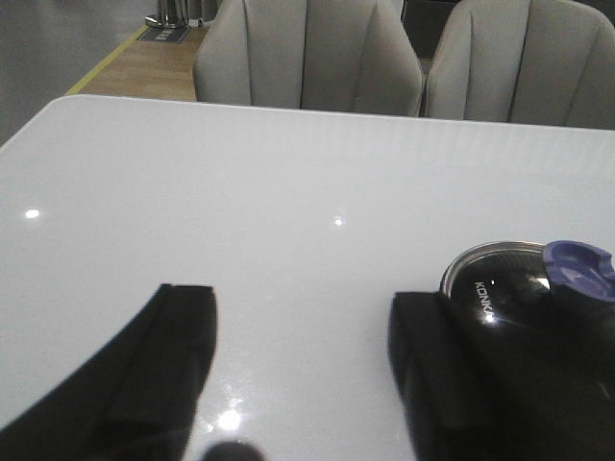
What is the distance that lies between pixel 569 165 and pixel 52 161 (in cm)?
74.7

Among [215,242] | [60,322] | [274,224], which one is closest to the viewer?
[60,322]

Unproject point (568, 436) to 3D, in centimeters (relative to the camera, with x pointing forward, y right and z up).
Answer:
(6.7, 3.7, -3.2)

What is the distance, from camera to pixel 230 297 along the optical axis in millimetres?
460

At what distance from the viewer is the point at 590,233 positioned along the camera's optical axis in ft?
1.95

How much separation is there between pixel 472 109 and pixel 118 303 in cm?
92.0

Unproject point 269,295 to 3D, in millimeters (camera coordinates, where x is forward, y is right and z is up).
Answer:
(465, -38, -85)

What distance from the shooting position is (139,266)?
0.48 meters

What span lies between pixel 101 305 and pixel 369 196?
346mm

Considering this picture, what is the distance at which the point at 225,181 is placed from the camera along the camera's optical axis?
2.048 ft

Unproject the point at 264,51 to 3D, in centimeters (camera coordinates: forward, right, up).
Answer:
(102.4, -9.4, 34.2)

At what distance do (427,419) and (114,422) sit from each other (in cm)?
5.1

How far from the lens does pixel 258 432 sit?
352 mm

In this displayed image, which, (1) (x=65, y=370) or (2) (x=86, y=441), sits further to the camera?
(1) (x=65, y=370)

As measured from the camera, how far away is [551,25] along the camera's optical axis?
106.2cm

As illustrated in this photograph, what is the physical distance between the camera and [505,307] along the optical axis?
0.34 meters

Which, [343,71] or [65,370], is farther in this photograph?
[343,71]

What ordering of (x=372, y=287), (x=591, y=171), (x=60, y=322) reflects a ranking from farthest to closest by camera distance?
(x=591, y=171), (x=372, y=287), (x=60, y=322)

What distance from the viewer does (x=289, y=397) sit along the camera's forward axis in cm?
37.7

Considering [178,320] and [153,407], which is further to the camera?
[178,320]

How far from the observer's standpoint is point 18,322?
0.42m

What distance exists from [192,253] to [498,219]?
38.1 cm

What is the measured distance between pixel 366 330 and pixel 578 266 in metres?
0.19
